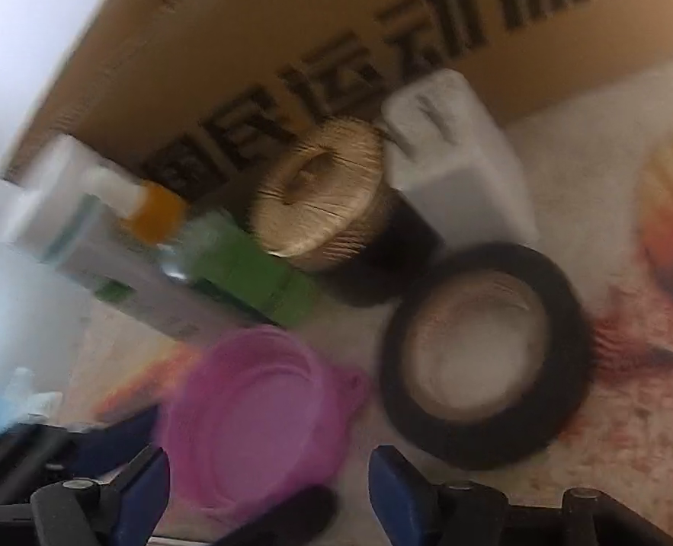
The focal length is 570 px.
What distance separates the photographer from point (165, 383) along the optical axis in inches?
10.22

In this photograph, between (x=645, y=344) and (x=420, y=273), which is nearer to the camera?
(x=645, y=344)

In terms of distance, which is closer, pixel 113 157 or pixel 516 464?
pixel 516 464

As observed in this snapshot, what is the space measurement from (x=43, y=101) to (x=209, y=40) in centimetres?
14.1

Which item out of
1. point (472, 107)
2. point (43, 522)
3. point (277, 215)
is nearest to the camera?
point (43, 522)

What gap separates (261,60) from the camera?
17.7 centimetres

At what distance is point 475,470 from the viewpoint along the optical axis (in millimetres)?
146

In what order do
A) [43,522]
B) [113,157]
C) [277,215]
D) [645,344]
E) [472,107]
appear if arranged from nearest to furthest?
1. [43,522]
2. [645,344]
3. [472,107]
4. [277,215]
5. [113,157]

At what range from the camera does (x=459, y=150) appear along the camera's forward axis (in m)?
0.145

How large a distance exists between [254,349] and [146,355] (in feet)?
0.366

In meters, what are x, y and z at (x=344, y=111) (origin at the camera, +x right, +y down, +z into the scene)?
(0.003, -0.057, 0.197)

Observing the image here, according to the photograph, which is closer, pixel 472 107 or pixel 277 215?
pixel 472 107

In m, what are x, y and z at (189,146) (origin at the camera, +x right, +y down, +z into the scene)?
(-0.056, -0.050, 0.212)

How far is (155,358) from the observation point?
0.275 meters

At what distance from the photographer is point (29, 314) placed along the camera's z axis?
81.8cm

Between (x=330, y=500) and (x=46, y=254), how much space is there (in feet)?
0.429

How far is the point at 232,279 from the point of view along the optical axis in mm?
196

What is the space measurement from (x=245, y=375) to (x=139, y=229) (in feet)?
0.209

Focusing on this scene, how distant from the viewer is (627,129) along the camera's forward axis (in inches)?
6.57

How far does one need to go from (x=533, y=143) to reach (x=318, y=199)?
0.262 feet

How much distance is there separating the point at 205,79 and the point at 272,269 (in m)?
0.072

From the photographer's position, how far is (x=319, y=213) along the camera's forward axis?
17.4 cm

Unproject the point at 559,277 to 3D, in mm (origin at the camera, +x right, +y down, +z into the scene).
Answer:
(59, 0, 144)
